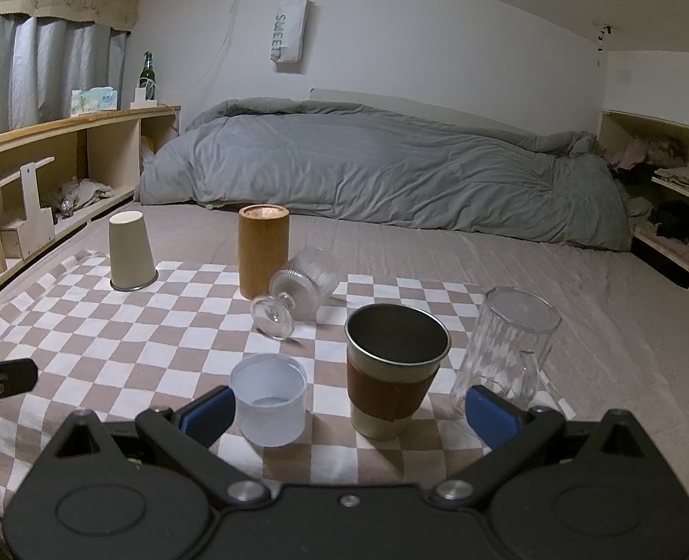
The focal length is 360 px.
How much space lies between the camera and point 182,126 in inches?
52.56

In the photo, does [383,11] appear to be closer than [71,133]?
No

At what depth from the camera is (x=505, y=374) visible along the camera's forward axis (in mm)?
270

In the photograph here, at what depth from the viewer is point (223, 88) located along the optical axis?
1.284 metres

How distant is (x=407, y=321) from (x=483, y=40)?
1507 millimetres

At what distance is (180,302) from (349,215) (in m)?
0.750

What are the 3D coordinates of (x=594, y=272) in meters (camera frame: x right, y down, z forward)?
(0.803, -0.034, 0.942)

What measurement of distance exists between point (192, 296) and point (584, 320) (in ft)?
2.577

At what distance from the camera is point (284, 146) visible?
110.4 centimetres

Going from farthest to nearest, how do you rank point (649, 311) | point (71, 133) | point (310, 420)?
point (71, 133) > point (649, 311) > point (310, 420)

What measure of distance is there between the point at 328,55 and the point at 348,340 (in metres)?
1.378

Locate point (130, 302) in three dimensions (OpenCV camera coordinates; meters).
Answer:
(-0.306, 0.029, 0.445)

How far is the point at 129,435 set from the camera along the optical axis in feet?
0.242

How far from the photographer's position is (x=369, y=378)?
0.852ft

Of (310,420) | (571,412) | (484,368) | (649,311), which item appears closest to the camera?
(484,368)

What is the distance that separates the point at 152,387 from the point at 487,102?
5.193 ft

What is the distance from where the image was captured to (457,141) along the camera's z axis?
125.8 centimetres

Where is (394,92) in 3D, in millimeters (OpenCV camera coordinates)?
(201, -780, 1327)

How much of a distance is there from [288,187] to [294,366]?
85.6 centimetres

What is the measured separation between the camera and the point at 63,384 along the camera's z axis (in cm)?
29.0

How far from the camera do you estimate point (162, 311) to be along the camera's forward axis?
438mm

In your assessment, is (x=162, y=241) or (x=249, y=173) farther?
(x=249, y=173)

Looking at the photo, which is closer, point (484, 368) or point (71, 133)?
point (484, 368)
